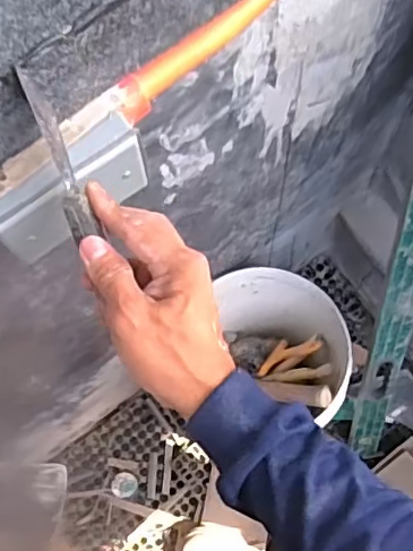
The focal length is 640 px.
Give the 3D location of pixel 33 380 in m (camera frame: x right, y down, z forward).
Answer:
(-0.244, 0.151, 0.917)

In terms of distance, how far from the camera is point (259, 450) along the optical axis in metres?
0.356

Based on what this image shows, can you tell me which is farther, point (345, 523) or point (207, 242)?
point (207, 242)

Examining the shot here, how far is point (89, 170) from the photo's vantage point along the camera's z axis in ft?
1.486

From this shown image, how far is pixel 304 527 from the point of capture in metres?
0.345

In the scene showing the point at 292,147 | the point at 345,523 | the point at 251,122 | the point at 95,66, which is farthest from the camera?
the point at 292,147

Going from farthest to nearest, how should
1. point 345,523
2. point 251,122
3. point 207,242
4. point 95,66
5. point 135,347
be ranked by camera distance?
point 207,242
point 251,122
point 95,66
point 135,347
point 345,523

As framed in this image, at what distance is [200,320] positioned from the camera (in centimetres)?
38.1

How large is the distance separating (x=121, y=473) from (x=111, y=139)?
1.025 metres

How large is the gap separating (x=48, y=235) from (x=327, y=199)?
2.354ft

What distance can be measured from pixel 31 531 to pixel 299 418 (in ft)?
0.550

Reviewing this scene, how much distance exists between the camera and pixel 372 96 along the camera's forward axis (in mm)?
861

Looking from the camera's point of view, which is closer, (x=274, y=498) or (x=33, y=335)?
(x=274, y=498)

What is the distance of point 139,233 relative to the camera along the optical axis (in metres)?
0.398

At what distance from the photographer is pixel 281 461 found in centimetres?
35.6

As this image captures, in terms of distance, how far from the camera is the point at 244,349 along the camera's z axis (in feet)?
4.031

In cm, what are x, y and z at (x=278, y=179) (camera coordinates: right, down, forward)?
(9.8, -12.3, 89.4)

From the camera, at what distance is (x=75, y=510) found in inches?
51.64

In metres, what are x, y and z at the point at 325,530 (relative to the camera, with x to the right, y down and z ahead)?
(0.066, 0.142, 0.340)

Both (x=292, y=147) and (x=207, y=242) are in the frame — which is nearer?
(x=292, y=147)

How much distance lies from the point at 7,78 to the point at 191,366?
190 millimetres

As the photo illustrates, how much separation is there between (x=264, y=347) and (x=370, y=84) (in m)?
0.545

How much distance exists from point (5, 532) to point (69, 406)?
0.794 meters
